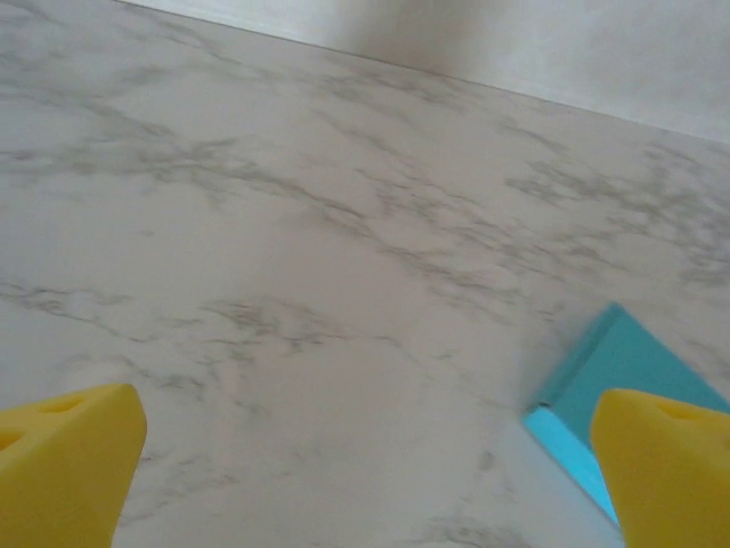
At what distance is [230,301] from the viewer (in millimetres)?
290

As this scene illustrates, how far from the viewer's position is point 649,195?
0.510 metres

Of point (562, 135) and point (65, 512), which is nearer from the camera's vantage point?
point (65, 512)

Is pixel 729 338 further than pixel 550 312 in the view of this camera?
Yes

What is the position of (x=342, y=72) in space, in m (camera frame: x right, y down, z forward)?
(-0.022, -0.212, 0.472)

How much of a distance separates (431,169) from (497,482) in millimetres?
273

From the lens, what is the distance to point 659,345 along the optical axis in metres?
0.337

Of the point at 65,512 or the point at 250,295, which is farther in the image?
the point at 250,295

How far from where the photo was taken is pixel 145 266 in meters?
0.287

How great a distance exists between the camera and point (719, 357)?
391mm

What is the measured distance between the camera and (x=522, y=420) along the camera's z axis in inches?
11.88

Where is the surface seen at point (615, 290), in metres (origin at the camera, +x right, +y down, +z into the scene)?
(0.228, 0.017, 0.402)

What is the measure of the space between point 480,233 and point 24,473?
1.210ft

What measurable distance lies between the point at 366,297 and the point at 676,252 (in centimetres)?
35.7

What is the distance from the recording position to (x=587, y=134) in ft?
1.805

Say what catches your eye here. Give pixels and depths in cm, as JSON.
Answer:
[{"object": "box", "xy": [616, 360], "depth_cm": 31.5}]

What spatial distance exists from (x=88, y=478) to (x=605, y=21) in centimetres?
60.3

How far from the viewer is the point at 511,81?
0.544m
